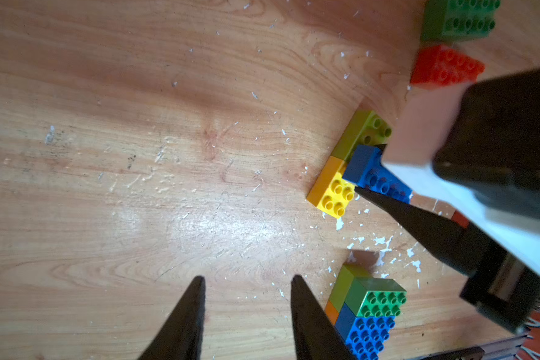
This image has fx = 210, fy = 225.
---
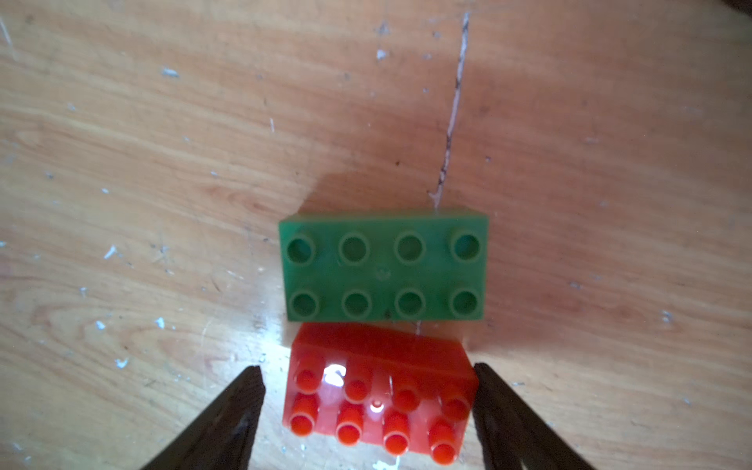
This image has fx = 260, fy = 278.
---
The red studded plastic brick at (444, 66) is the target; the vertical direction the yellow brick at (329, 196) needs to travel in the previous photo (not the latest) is up.
